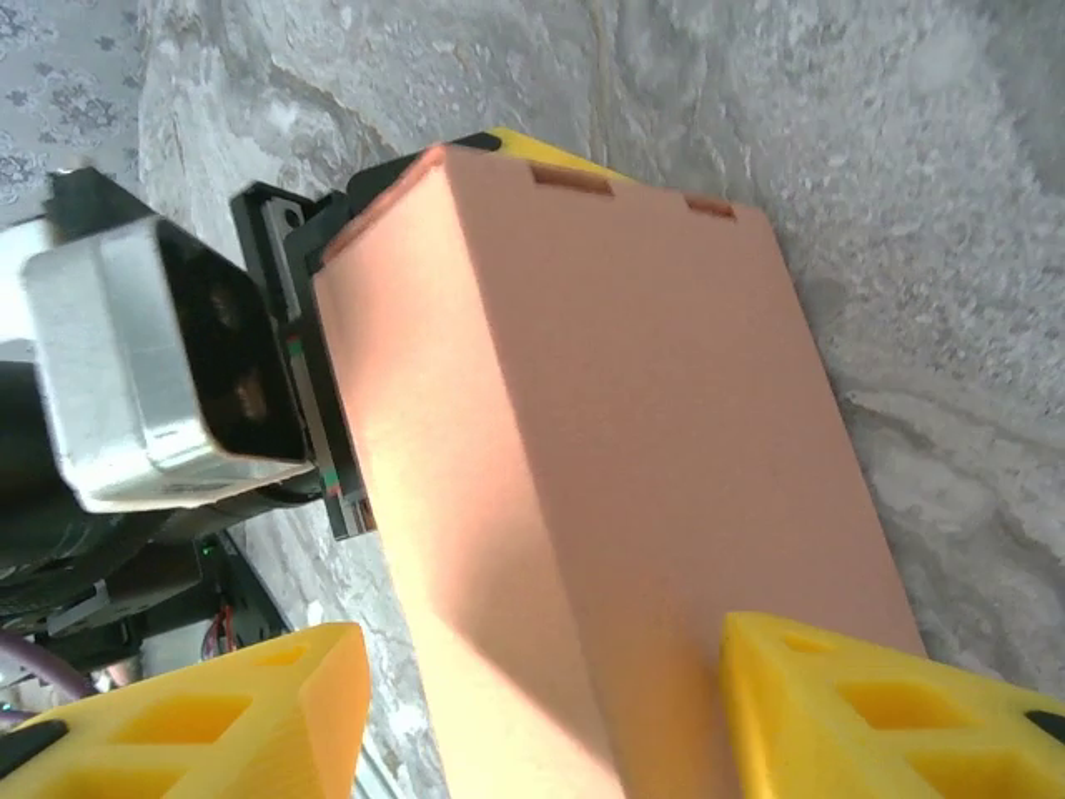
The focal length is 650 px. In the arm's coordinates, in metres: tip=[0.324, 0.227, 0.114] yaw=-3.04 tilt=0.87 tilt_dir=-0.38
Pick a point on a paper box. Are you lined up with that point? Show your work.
Paper box: pixel (618, 433)
Spot straight below the gripper: (542, 646)
Gap right in the picture ≈ 0.001 m
Gap up in the picture ≈ 0.029 m
Picture right, in the arm's axes = (cos(yaw), sin(yaw)) = (cos(-3.04), sin(-3.04)) = (-0.995, -0.101)
Picture up, in the arm's axes = (-sin(yaw), cos(yaw)) = (0.101, -0.995)
Move = gap right × picture right + gap up × picture up = 0.001 × (-0.995, -0.101) + 0.029 × (0.101, -0.995) = (0.002, -0.029) m
New position = tip + move = (0.324, 0.227) + (0.002, -0.029) = (0.326, 0.198) m
Length of the move = √(0.002² + (-0.029)²) = 0.029 m
Lined up (within 0.02 m)? 0.029 ≥ 0.02, so no
